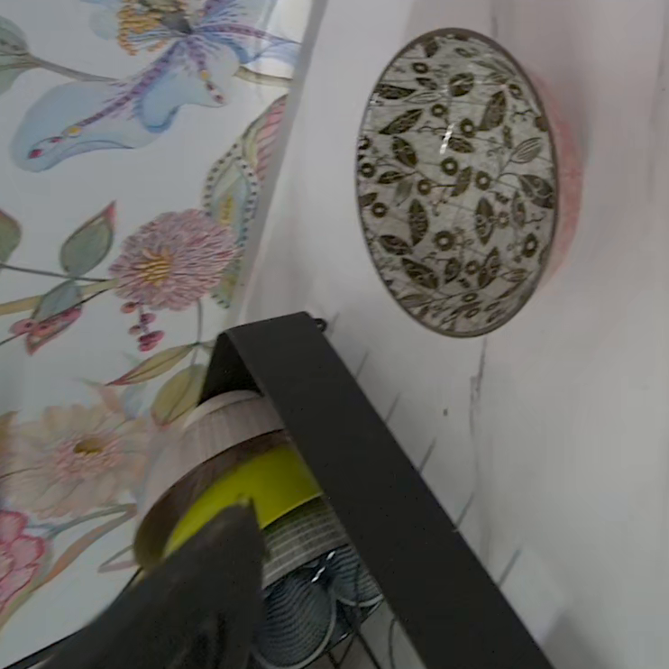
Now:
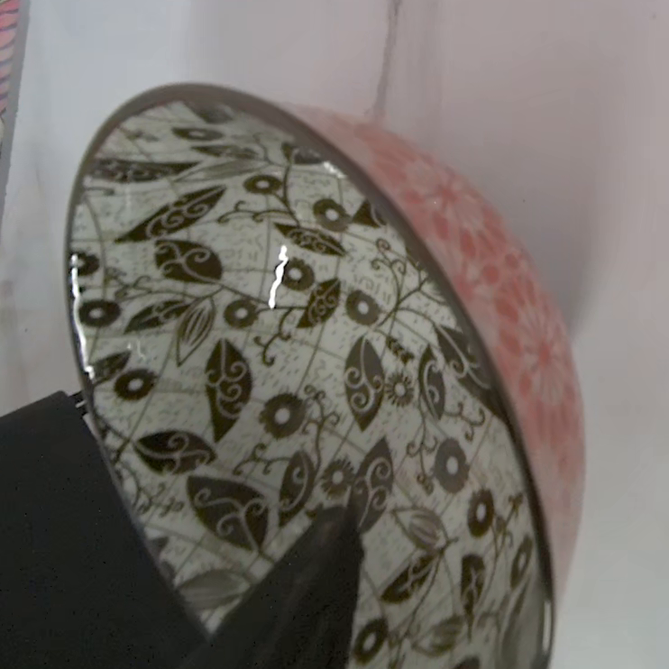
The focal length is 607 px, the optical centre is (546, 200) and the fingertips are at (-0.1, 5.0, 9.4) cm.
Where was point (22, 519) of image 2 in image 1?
[293, 359]
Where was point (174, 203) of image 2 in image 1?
[402, 115]
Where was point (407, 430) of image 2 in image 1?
[506, 239]
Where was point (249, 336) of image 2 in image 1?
[427, 199]
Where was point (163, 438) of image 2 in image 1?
[390, 238]
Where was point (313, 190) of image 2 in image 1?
[460, 114]
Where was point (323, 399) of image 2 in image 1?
[463, 233]
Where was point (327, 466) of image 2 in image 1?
[466, 263]
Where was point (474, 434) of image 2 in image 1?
[540, 224]
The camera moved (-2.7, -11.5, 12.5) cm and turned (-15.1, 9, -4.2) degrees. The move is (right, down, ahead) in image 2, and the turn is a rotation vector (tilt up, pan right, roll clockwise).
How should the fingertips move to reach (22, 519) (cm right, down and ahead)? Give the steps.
Match in image 1: (293, 359)
Lens distortion: small
Without the rotation = (293, 359) rotated by (15.1, -9, 4.2) degrees = (176, 178)
Shift in y = 178 - 519 = -341 px
Pixels from centre = 178 - 200 = -22 px
Depth = (focal length · move down - pixels from centre · move ahead) / shift = (607 · (-11.5) - (-22) · 12.5) / (-341) = (-6980.5 - (-275)) / (-341) = -6705.5 / (-341) = 19.7 cm
Right of the camera ≈ -17.0 cm
Down from the camera ≈ 9.7 cm
From the fingertips = (right, down, depth) - fingertips = (-17.0, 9.7, 19.7) - (-0.1, 5.0, 9.4) = (-16.9, 4.7, 10.3) cm
Between the fingers? no
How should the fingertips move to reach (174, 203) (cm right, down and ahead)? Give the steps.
Match in image 1: (402, 115)
Lens distortion: small
Without the rotation = (402, 115) rotated by (15.1, -9, 4.2) degrees = (293, -85)
Shift in y = -85 - 203 = -288 px
Pixels from centre = -85 - 200 = -285 px
Depth = (focal length · move down - pixels from centre · move ahead) / shift = (607 · (-11.5) - (-285) · 12.5) / (-288) = (-6980.5 - (-3562.5)) / (-288) = -3418 / (-288) = 11.9 cm
Right of the camera = (x - centre x) · depth / focal length = (174 - 546) · 11.9 / 607 = -7.3 cm
Down from the camera = (y - centre y) · depth / focal length = (203 - 200) · 11.9 / 607 = 0.1 cm
From the fingertips = (right, down, depth) - fingertips = (-7.3, 0.1, 11.9) - (-0.1, 5.0, 9.4) = (-7.2, -4.9, 2.5) cm
Between the fingers? no
